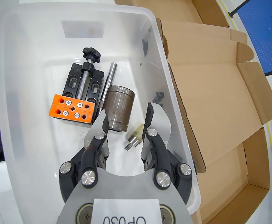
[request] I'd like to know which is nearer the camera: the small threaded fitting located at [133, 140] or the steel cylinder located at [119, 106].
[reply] steel cylinder
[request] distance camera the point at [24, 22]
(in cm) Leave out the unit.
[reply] 11.8
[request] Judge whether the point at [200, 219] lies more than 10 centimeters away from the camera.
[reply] Yes
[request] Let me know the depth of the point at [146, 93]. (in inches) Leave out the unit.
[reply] 8.2
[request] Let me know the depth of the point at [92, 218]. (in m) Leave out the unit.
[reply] 0.046
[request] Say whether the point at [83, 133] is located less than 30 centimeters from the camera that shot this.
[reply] Yes
